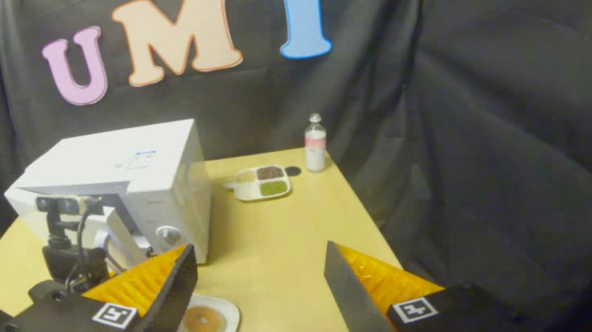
(1) Estimate the camera's range to pixel (298,157). In centimeters, please.
Solution: 83.8
(2) Estimate the camera's range to pixel (331,222). In centimeters, please.
Solution: 58.4
(3) Estimate the camera's range to pixel (259,8). In centimeters, please.
Solution: 57.2
(4) Estimate the camera's range to pixel (370,86). In centimeters, please.
Solution: 78.2
(5) Estimate the camera's range to pixel (205,126). In centimeters, please.
Solution: 75.6
